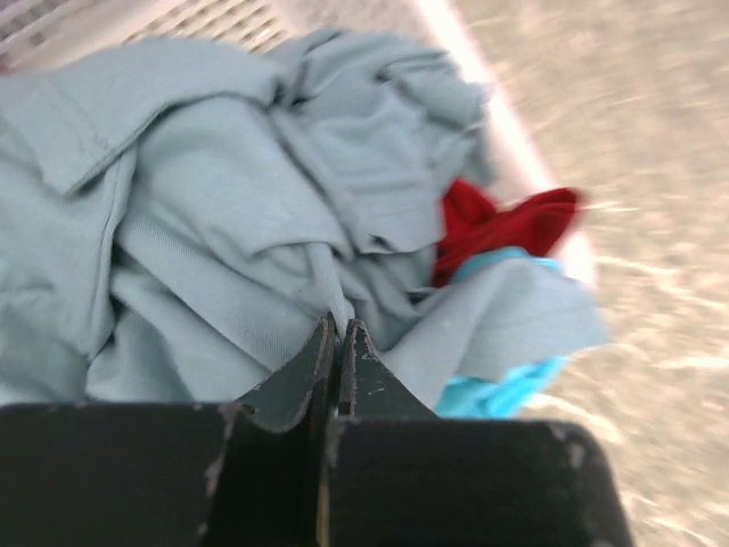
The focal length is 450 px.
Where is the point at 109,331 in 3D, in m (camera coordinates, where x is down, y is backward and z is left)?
(0.022, -0.177, 0.101)

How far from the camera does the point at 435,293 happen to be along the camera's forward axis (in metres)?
0.208

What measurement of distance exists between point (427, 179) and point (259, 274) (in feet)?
0.293

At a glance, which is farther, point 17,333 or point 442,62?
point 442,62

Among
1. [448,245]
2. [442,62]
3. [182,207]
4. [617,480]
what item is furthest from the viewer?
[617,480]

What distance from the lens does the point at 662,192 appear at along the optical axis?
388 millimetres

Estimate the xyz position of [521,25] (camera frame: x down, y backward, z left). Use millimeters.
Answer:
(-197, -347, -125)

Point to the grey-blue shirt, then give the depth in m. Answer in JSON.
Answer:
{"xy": [195, 238], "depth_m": 0.164}

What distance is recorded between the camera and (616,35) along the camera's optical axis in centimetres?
36.6

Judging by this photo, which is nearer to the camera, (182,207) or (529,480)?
(529,480)

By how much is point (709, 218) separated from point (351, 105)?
1.245 feet

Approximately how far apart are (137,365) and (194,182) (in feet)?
0.243

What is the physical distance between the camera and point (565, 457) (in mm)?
31

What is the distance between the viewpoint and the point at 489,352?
208 millimetres

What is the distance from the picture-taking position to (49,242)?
0.533ft

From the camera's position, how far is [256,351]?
6.28 inches

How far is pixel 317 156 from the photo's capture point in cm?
18.1

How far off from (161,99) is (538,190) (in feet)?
0.671
